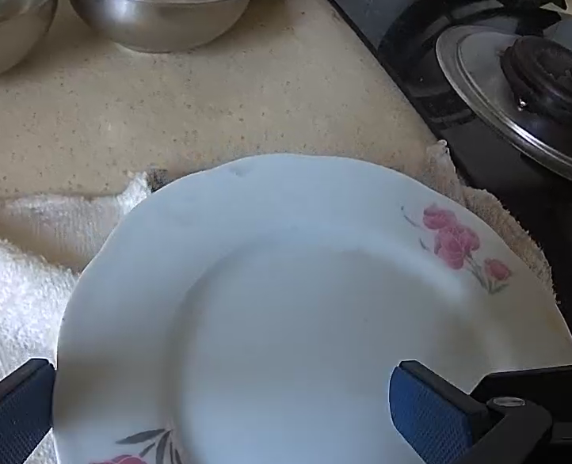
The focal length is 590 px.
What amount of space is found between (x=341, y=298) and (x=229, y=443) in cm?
6.0

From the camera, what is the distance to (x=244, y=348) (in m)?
0.17

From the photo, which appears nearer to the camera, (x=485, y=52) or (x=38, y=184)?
(x=38, y=184)

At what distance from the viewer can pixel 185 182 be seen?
0.19m

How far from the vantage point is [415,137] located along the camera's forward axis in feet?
1.15

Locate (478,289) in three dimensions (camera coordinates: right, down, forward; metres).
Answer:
(0.068, 0.020, 0.202)

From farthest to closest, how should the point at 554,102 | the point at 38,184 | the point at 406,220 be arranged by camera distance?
the point at 554,102
the point at 38,184
the point at 406,220

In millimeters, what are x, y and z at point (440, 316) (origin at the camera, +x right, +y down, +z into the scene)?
(53, 28, 195)

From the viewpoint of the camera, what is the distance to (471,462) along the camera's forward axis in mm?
82

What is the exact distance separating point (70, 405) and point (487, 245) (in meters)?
0.15

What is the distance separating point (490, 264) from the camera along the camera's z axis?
20.8 cm

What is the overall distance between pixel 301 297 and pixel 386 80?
246 mm

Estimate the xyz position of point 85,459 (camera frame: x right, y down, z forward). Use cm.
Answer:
(-4.8, 5.6, 13.1)

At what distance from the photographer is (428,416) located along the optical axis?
4.98 inches

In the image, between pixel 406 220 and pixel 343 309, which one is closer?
pixel 343 309

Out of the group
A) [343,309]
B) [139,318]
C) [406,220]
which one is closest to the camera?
[139,318]

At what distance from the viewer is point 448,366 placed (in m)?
0.19

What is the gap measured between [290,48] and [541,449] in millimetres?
341

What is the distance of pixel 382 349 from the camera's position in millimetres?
182

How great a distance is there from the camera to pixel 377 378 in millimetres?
175

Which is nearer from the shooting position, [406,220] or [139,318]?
[139,318]

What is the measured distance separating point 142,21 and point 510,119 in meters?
0.24

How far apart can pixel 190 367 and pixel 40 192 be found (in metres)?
0.14
